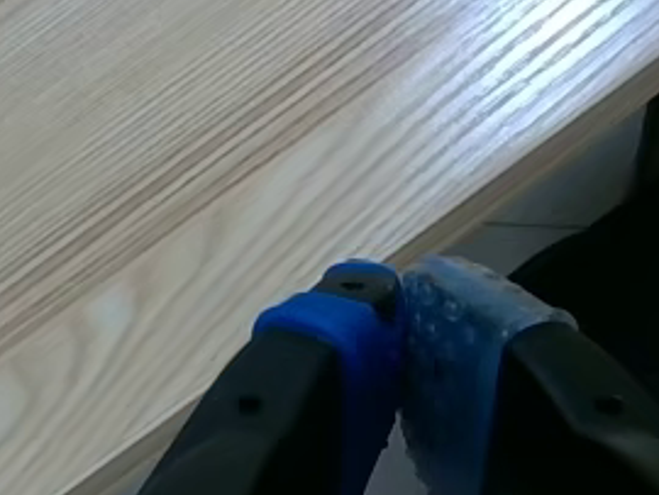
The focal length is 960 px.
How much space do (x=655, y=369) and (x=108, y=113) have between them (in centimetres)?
26.5

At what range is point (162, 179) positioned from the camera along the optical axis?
0.744 feet

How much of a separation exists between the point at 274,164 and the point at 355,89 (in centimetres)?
2.6

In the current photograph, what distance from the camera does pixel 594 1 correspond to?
0.216 meters

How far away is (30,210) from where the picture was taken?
23.3 cm

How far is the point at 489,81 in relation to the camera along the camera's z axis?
0.215 meters

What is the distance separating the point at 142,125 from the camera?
0.234 m

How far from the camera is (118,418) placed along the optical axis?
0.206m

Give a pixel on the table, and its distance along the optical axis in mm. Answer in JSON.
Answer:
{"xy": [28, 25], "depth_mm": 257}

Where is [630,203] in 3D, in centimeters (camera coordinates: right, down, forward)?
(13.6, -2.0, 43.3)

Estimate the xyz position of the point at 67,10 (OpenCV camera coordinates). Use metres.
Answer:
(-0.070, -0.063, 0.255)

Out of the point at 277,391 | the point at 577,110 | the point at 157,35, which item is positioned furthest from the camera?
the point at 157,35

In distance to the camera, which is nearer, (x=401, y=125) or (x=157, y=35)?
(x=401, y=125)

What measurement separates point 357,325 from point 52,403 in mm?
130

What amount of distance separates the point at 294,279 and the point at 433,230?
3.2 centimetres

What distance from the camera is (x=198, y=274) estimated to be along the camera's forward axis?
0.215 m

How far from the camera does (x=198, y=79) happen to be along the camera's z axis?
235mm
